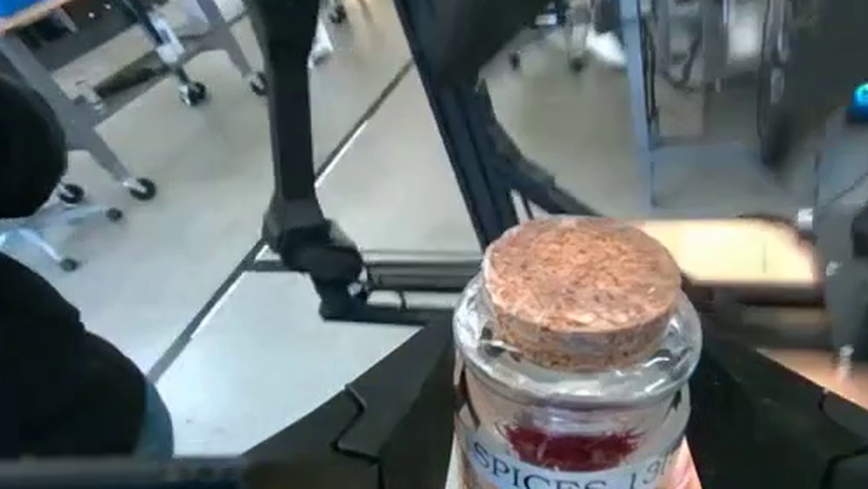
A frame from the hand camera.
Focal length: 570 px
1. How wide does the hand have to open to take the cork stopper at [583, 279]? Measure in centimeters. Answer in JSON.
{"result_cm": 2.7}
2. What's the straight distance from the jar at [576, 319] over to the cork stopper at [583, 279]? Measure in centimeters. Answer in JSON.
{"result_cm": 0.9}
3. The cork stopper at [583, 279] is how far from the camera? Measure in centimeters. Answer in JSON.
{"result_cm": 8.2}
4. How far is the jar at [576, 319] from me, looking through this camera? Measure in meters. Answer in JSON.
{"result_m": 0.075}
